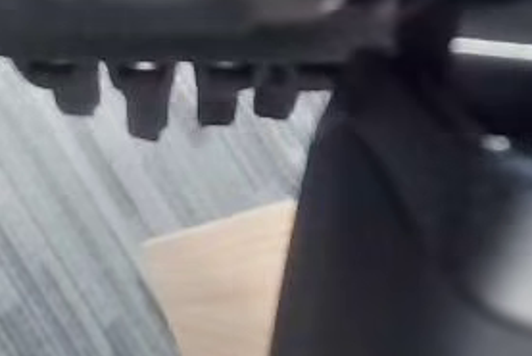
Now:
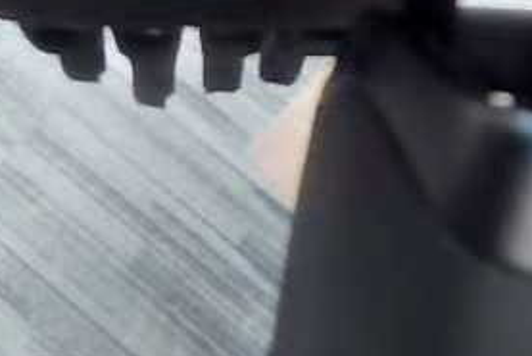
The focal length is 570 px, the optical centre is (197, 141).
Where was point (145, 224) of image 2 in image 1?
[26, 282]
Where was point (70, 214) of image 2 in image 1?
out of view
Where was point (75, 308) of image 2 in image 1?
out of view
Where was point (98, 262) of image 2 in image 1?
out of view
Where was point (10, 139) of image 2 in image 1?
out of view
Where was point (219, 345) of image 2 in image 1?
out of view
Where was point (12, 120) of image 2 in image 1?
out of view
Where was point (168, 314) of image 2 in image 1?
out of view
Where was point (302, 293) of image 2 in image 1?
on the gripper
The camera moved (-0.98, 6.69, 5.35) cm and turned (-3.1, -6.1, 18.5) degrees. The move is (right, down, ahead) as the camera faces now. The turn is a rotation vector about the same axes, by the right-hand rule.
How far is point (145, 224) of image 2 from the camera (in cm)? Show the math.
Match in image 1: (26, 282)
Lens distortion: small
With the camera's turn undone = (26, 282) rotated by (3.1, 6.1, -18.5) degrees = (138, 283)
Parallax in y = 283 − 224 = 59 px
Pixels from centre = 283 − 141 = 142 px
Depth = (focal length × move down − pixels from centre × move ahead) ÷ parallax = (570 × 6.69 − 142 × 5.35) ÷ 59 = (3813.3 − 759.7) ÷ 59 = 3053.6 ÷ 59 = 51.8 cm
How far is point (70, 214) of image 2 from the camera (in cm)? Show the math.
Match in image 1: out of view, so can't triangulate
Estimated depth ≈ 51.1 cm
